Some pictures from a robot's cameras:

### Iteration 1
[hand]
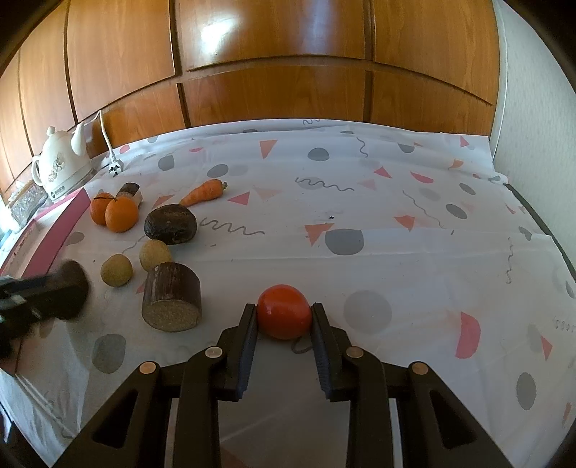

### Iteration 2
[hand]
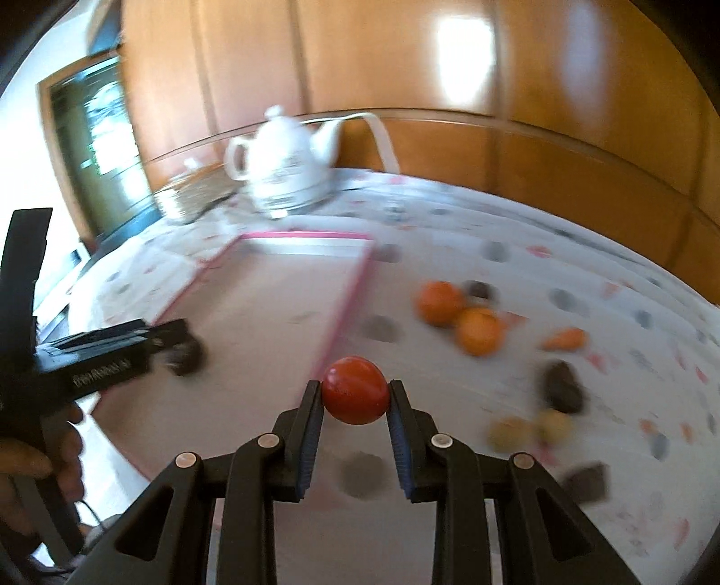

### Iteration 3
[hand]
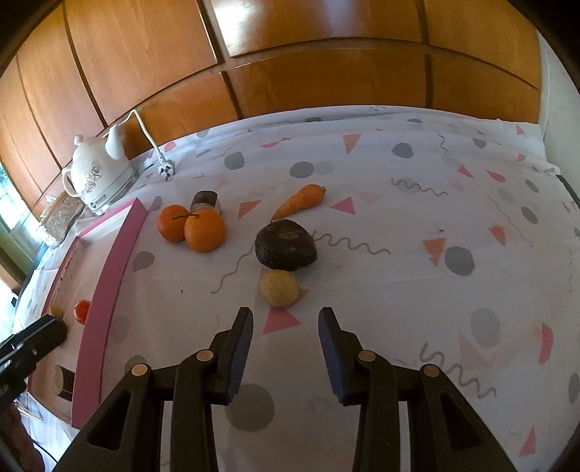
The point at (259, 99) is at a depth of 35.6 centimeters.
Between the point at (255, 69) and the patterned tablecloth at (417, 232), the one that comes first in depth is the patterned tablecloth at (417, 232).
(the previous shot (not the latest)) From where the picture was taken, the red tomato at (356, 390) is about 10.4 centimeters away.
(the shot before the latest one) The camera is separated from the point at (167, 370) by 21.6 centimeters.
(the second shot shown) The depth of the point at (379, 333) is 23.2 centimeters.
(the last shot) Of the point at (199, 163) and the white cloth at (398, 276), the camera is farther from the point at (199, 163).
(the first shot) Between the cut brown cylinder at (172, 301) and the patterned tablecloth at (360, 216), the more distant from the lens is the patterned tablecloth.
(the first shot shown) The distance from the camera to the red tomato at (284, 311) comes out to 10.5 centimeters.
